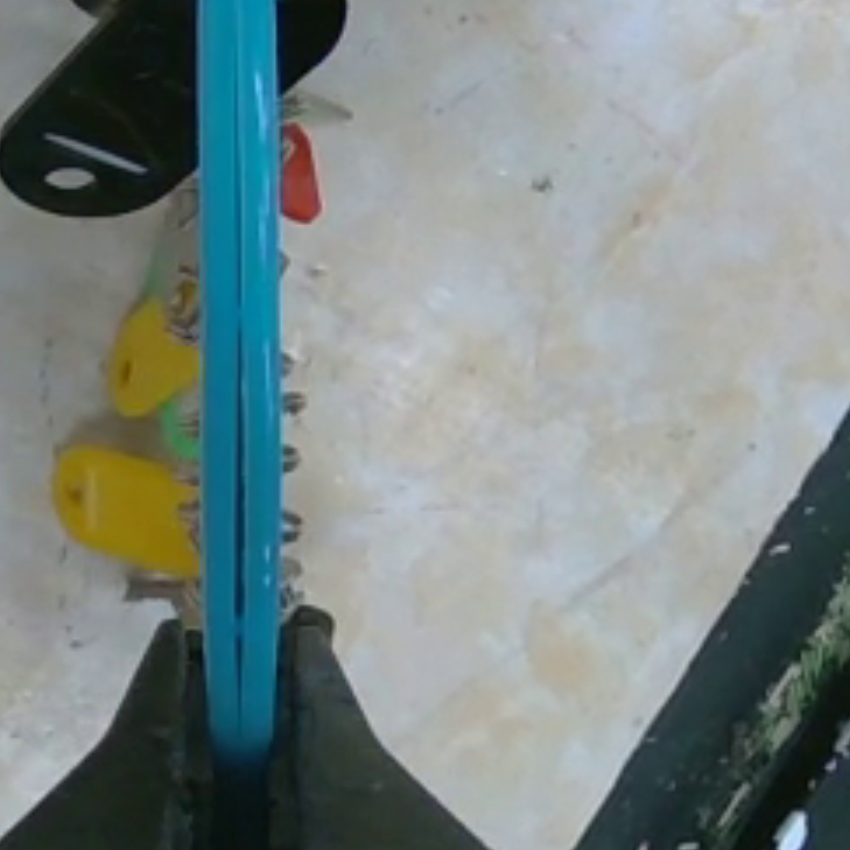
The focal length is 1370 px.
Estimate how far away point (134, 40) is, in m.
0.143
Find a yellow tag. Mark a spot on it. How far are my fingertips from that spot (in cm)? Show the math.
Where the fingertips would meet: pixel (254, 664), depth ≈ 14.9 cm
Yellow tag: pixel (124, 505), depth ≈ 28.2 cm
Forward = object depth - fingertip depth = 28.2 - 14.9 = 13.3 cm
Right of the fingertips ≈ -2.6 cm
Down from the fingertips ≈ -1.6 cm
Total distance = √(forward² + right² + down²) = √(13.3² + (-2.6)² + (-1.6)²) = 13.6 cm
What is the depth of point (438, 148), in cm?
28.0
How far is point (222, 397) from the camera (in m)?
0.100
